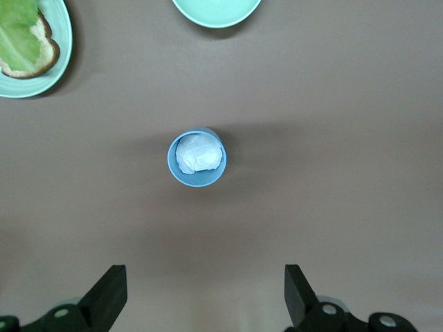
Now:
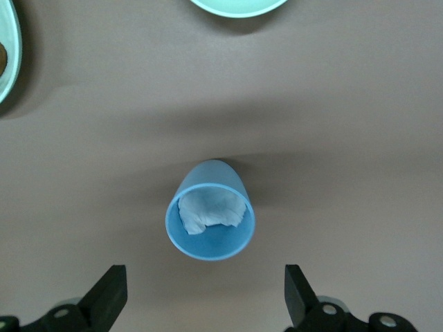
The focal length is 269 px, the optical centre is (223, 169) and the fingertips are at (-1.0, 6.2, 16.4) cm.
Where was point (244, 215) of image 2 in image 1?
[221, 160]
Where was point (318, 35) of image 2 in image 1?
[273, 39]
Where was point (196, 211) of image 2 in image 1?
[188, 159]
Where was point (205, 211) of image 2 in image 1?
[194, 160]
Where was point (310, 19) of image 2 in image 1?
[267, 29]
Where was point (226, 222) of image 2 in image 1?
[209, 167]
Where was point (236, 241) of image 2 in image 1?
[215, 176]
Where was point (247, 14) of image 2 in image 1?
[224, 25]
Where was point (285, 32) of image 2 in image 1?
[250, 37]
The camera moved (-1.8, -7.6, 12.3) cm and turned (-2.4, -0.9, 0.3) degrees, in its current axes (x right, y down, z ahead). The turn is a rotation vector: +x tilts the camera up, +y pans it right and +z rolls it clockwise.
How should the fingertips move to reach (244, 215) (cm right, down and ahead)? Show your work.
Match in image 1: (221, 160)
Lens distortion: small
Corrected for the turn = (221, 160) rotated by (2.4, 0.9, -0.3) degrees = (225, 149)
Parallax in y = 149 − 215 = -66 px
Pixels from centre = 149 − 169 = -20 px
Depth = (focal length × move down − pixels from centre × move ahead) ÷ parallax = (269 × (-7.6) − (-20) × 12.3) ÷ (-66) = (-2044.4 − (-246)) ÷ (-66) = -1798.4 ÷ (-66) = 27.2 cm
Right of the camera = (x − centre x) × depth ÷ focal length = (244 − 223) × 27.2 ÷ 269 = 2.1 cm
Down from the camera = (y − centre y) × depth ÷ focal length = (215 − 169) × 27.2 ÷ 269 = 4.7 cm
Offset = (right, down, depth) − fingertips = (2.1, 4.7, 27.2) − (-1.0, 6.2, 16.4) = (3.1, -1.5, 10.8) cm
Between the fingers? no
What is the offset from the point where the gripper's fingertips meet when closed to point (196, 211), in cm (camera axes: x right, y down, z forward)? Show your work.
Match in image 1: (188, 159)
Lens distortion: small
Corrected for the turn = (188, 159) rotated by (2.4, 0.9, -0.3) degrees = (192, 148)
Parallax in y = 148 − 211 = -63 px
Pixels from centre = 148 − 169 = -21 px
Depth = (focal length × move down − pixels from centre × move ahead) ÷ parallax = (269 × (-7.6) − (-21) × 12.3) ÷ (-63) = (-2044.4 − (-258.3)) ÷ (-63) = -1786.1 ÷ (-63) = 28.4 cm
Right of the camera = (x − centre x) × depth ÷ focal length = (196 − 223) × 28.4 ÷ 269 = -2.9 cm
Down from the camera = (y − centre y) × depth ÷ focal length = (211 − 169) × 28.4 ÷ 269 = 4.4 cm
Offset = (right, down, depth) − fingertips = (-2.9, 4.4, 28.4) − (-1.0, 6.2, 16.4) = (-1.9, -1.8, 12.0) cm
Between the fingers? no
